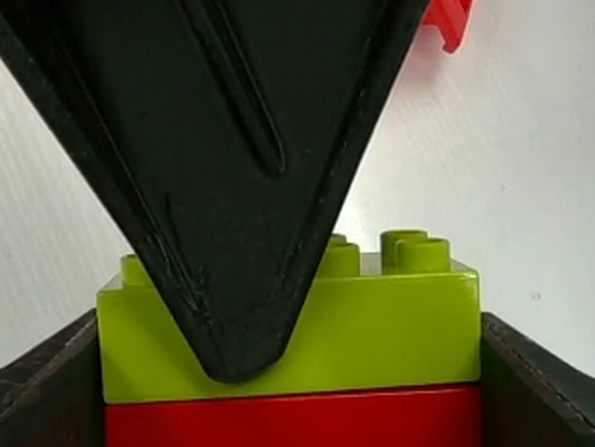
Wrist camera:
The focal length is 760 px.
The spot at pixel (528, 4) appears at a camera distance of 39 centimetres.
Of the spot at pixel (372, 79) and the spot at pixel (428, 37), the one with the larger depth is the spot at pixel (428, 37).
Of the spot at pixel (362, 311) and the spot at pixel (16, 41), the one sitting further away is the spot at pixel (362, 311).
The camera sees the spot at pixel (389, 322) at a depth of 13 centimetres.
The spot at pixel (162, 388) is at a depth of 13 centimetres.
